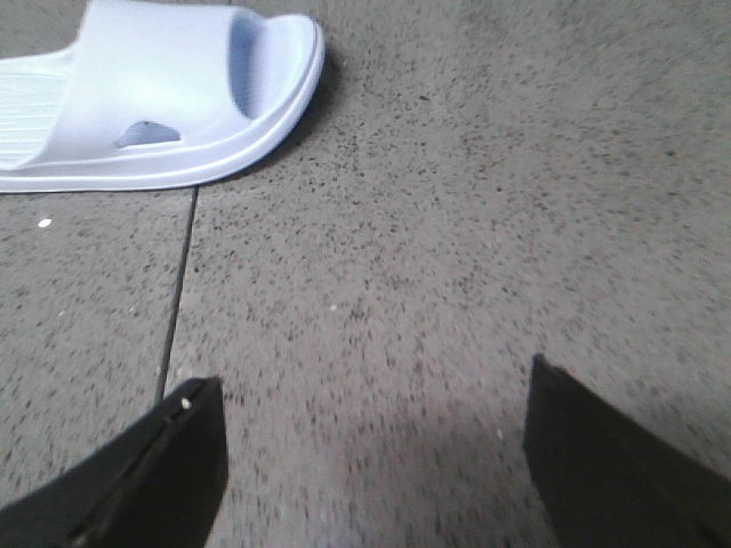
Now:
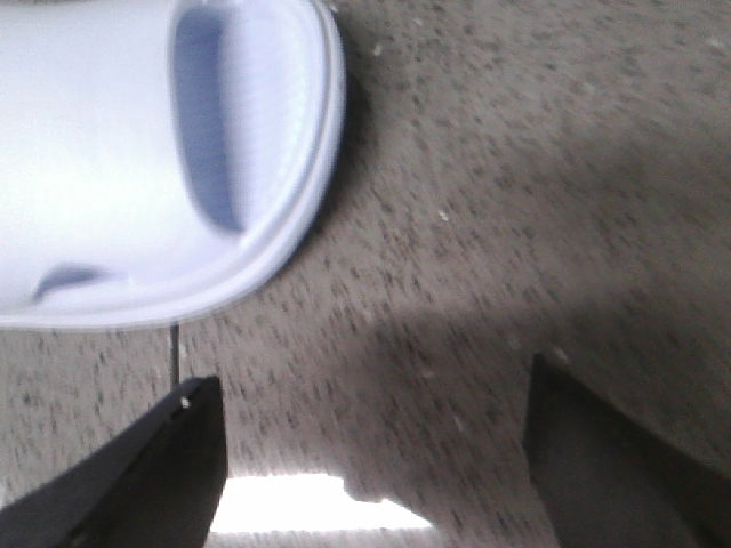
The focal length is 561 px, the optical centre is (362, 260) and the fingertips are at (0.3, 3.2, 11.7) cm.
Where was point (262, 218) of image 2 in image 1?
[267, 110]
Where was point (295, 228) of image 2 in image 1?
[286, 121]
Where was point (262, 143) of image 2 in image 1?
[271, 78]
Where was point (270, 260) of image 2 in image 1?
[267, 138]
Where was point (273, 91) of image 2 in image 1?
[281, 57]
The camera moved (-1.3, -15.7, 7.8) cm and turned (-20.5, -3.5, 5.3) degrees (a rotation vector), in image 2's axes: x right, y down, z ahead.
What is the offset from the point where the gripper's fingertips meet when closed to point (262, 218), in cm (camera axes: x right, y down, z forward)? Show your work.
In image 1: (267, 110)
Lens distortion: small
With the camera's turn undone = (267, 110) rotated by (20.5, 3.5, -5.3) degrees = (262, -126)
Parallax in y = -126 − 218 = -344 px
Pixels from centre = -126 − 260 = -386 px
Depth = (focal length × move down − pixels from centre × move ahead) ÷ parallax = (561 × (-15.7) − (-386) × 7.8) ÷ (-344) = (-8807.7 − (-3010.8)) ÷ (-344) = -5796.9 ÷ (-344) = 16.9 cm
Right of the camera = (x − centre x) × depth ÷ focal length = (262 − 362) × 16.9 ÷ 561 = -3.0 cm
Down from the camera = (y − centre y) × depth ÷ focal length = (218 − 260) × 16.9 ÷ 561 = -1.3 cm
From the fingertips = (right, down, depth) − fingertips = (-3.0, -1.3, 16.9) − (0.3, 3.2, 11.7) = (-3.3, -4.5, 5.2) cm
Is that point where the fingertips would close? no
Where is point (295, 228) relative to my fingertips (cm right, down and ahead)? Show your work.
In image 1: (286, 121)
Lens distortion: small
With the camera's turn undone = (286, 121) rotated by (20.5, 3.5, -5.3) degrees = (286, -114)
Parallax in y = -114 − 228 = -342 px
Pixels from centre = -114 − 260 = -374 px
Depth = (focal length × move down − pixels from centre × move ahead) ÷ parallax = (561 × (-15.7) − (-374) × 7.8) ÷ (-342) = (-8807.7 − (-2917.2)) ÷ (-342) = -5890.5 ÷ (-342) = 17.2 cm
Right of the camera = (x − centre x) × depth ÷ focal length = (295 − 362) × 17.2 ÷ 561 = -2.1 cm
Down from the camera = (y − centre y) × depth ÷ focal length = (228 − 260) × 17.2 ÷ 561 = -1.0 cm
From the fingertips = (right, down, depth) − fingertips = (-2.1, -1.0, 17.2) − (0.3, 3.2, 11.7) = (-2.4, -4.2, 5.5) cm
Is that point where the fingertips would close? no
